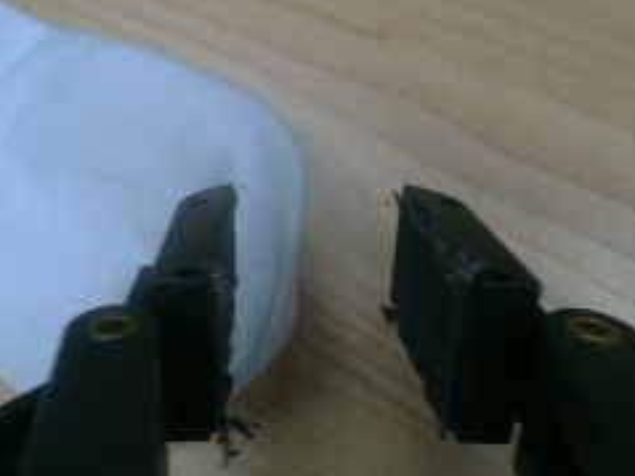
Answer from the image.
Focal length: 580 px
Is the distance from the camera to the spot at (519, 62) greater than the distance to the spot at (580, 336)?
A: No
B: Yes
B: Yes
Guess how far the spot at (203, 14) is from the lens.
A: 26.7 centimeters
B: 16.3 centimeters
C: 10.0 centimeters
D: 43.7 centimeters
B: 16.3 centimeters
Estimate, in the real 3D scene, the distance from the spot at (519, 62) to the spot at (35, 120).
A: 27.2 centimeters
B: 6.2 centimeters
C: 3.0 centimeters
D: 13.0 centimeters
D: 13.0 centimeters
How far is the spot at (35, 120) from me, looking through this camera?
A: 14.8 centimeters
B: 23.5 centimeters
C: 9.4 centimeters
A: 14.8 centimeters
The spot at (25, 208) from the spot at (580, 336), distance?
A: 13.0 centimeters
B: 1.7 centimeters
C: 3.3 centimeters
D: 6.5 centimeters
A: 13.0 centimeters
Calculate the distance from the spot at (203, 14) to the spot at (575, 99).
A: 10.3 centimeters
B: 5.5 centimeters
A: 10.3 centimeters
